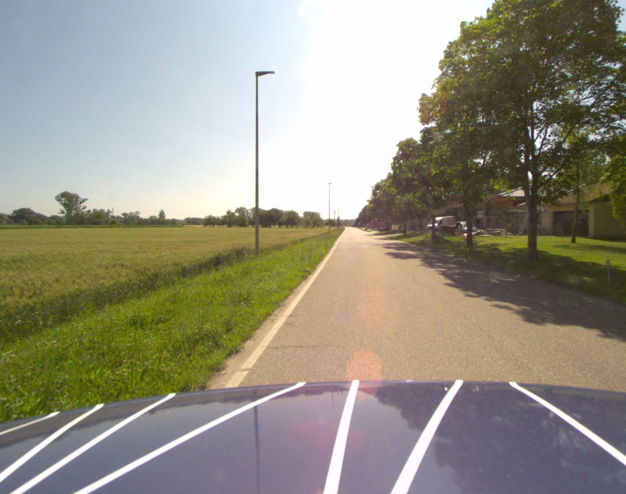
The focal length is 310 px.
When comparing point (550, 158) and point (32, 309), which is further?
point (550, 158)

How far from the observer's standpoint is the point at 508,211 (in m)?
34.4

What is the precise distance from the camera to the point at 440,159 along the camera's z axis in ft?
38.6

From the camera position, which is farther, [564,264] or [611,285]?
[564,264]

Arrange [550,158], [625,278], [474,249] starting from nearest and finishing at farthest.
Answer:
[625,278]
[550,158]
[474,249]

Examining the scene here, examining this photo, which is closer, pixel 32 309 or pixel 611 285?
pixel 32 309

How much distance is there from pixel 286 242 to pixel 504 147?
14868mm

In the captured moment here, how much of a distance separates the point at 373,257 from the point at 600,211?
2328 cm

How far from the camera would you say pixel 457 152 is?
996cm

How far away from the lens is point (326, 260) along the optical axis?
1487cm

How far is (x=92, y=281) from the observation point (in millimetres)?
7543

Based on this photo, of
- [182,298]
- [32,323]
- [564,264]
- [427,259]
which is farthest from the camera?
[427,259]

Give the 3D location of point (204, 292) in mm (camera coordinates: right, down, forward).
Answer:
(-2335, 986, 7356)

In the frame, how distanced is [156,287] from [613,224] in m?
33.3

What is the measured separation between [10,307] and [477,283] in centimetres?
980

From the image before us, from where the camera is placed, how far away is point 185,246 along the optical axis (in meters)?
20.0

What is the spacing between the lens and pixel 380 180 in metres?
55.0

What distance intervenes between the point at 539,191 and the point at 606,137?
309cm

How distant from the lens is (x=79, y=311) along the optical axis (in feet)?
19.4

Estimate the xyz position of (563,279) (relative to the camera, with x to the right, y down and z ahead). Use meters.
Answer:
(7.73, 1.03, 8.49)

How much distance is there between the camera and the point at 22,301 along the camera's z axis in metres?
5.95

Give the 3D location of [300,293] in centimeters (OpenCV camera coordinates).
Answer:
(-24, 117, 798)

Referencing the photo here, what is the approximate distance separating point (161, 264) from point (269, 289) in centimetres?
431
